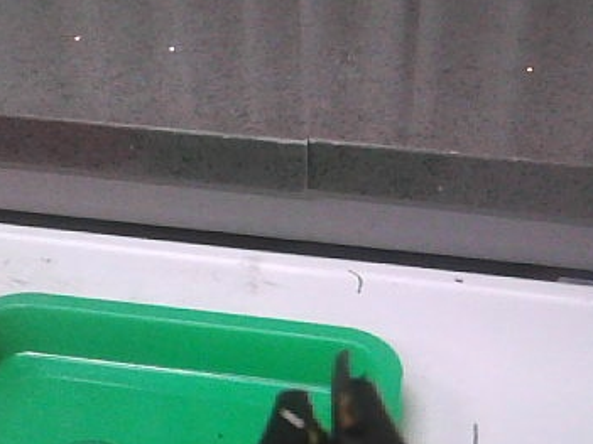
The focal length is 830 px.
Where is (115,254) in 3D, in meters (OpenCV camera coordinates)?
(-0.132, 0.024, 0.612)

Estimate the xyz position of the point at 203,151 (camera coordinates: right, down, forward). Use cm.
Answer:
(-6.4, -4.9, 57.1)

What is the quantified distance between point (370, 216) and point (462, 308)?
9.0 centimetres

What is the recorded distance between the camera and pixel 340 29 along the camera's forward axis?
2.462 ft

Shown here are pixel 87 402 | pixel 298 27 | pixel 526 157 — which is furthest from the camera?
pixel 298 27

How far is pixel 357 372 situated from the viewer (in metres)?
0.471

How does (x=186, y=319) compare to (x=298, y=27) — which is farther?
(x=298, y=27)

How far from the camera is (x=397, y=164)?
0.547m

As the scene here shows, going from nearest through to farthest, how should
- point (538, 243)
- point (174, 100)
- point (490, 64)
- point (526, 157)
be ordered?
point (526, 157) < point (538, 243) < point (174, 100) < point (490, 64)

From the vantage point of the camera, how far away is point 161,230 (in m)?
0.630

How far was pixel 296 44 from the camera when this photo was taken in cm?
71.5

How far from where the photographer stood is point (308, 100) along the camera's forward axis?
61.2cm

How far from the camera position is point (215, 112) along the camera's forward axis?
594 mm

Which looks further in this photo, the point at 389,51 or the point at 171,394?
the point at 389,51

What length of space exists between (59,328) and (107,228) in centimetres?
14.8

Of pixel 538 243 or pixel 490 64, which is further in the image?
pixel 490 64

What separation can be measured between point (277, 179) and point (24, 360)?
199 millimetres

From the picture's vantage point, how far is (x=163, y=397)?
1.562 feet

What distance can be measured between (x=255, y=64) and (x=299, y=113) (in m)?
0.105

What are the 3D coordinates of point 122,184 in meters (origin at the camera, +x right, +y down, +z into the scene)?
(-0.127, -0.027, 0.609)

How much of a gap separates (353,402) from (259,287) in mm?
471

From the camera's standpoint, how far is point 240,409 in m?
0.469

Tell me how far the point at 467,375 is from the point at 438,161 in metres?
0.139
